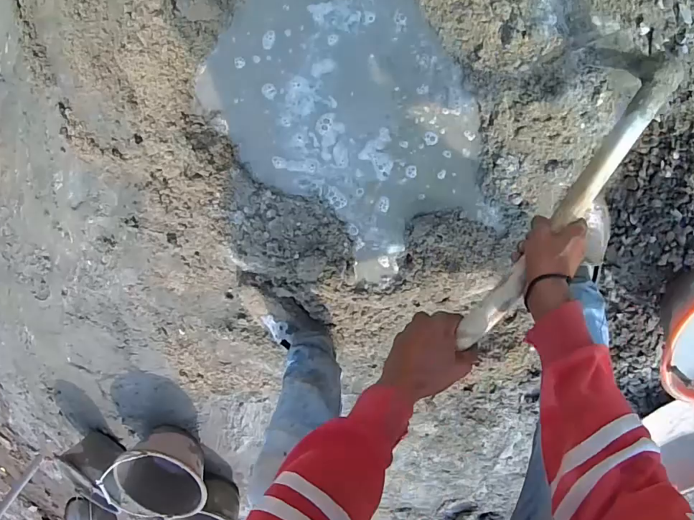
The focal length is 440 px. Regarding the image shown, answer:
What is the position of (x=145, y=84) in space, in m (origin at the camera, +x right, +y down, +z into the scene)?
(-0.378, -0.323, 0.714)

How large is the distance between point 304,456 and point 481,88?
614 millimetres

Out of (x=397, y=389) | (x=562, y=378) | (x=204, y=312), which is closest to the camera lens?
(x=562, y=378)

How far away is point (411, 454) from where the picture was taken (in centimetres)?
123.5

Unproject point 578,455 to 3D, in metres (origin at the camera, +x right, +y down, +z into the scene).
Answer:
(0.206, 0.179, 0.329)

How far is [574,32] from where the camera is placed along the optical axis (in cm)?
65.9

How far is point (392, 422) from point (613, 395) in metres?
0.221

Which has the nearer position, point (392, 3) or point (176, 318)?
point (392, 3)

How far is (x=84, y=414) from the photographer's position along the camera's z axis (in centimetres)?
138.0

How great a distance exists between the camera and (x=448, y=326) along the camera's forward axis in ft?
1.602

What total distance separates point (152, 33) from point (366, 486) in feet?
2.523

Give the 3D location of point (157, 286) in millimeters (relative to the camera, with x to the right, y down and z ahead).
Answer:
(-495, 70, 1077)

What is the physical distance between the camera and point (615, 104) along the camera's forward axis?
24.59 inches

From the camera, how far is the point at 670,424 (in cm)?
98.9

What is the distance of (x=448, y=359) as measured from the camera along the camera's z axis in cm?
46.9

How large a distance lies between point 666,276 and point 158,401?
4.840 feet

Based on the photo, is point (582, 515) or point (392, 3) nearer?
point (582, 515)

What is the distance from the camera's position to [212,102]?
0.768 meters

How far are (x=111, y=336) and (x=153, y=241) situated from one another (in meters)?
0.395

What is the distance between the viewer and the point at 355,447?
0.380m

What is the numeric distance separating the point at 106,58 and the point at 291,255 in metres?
0.636

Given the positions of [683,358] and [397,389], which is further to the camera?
[683,358]

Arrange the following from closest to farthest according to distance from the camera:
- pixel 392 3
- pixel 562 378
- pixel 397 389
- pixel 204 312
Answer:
pixel 562 378 → pixel 397 389 → pixel 392 3 → pixel 204 312
